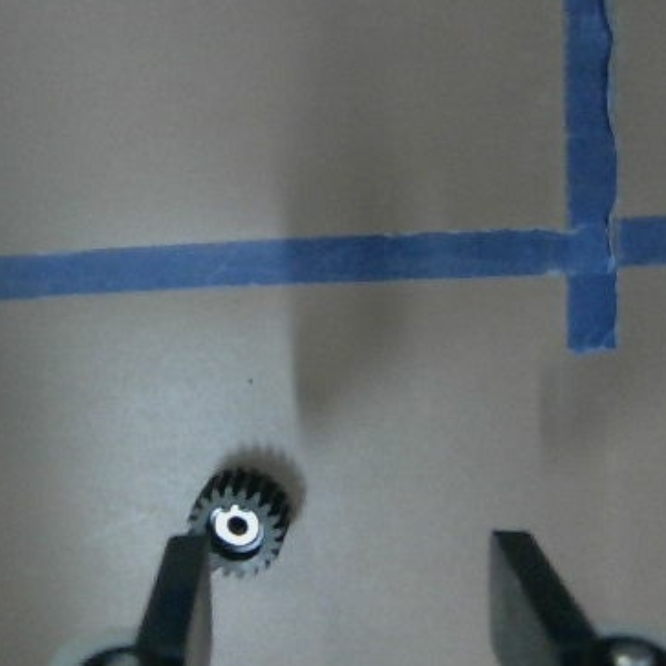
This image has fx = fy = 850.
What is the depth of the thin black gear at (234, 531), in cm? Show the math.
True size ≈ 2.5 cm
Edges: (221, 570), (257, 470)
Size in pixels = √((257 − 221)² + (570 − 470)²) = 106 px
Depth = focal length × true size / size in pixels = 850 × 2.5 / 106 = 20.0 cm
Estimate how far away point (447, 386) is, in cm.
18.4
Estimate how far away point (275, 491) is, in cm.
19.3
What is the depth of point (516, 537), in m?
0.151
